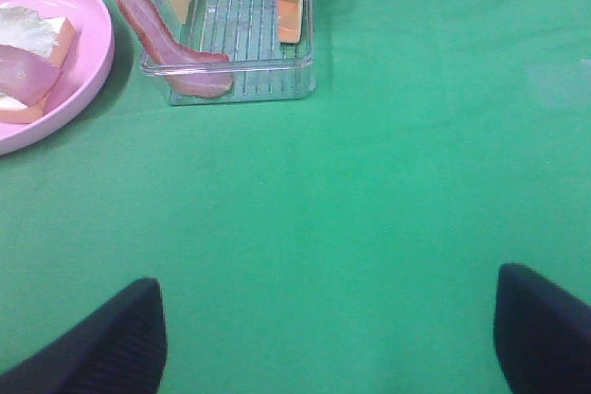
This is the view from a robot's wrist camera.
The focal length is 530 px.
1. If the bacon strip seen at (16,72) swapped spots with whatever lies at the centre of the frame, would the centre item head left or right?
left
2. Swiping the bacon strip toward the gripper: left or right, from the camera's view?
right
